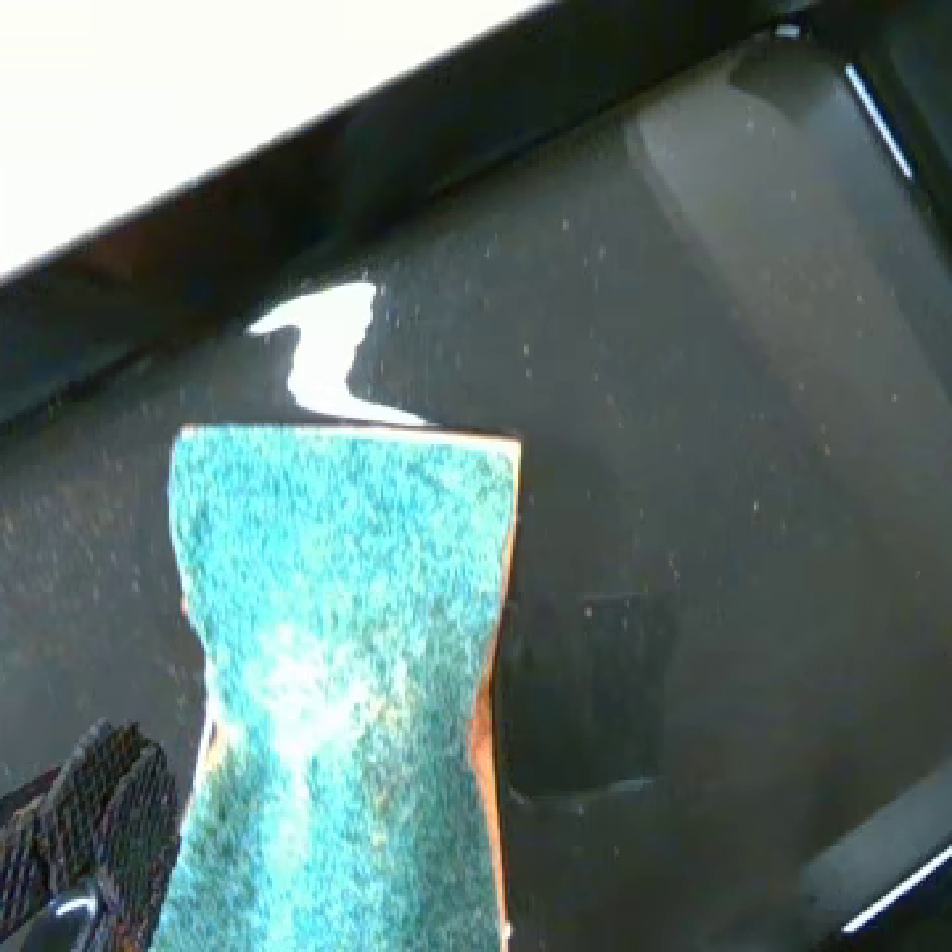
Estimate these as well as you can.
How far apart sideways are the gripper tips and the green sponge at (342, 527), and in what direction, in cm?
left: 3.9 centimetres
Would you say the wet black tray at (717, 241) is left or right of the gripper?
right
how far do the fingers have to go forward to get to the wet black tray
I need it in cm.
~11.3 centimetres
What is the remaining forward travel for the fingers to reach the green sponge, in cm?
~4.7 centimetres
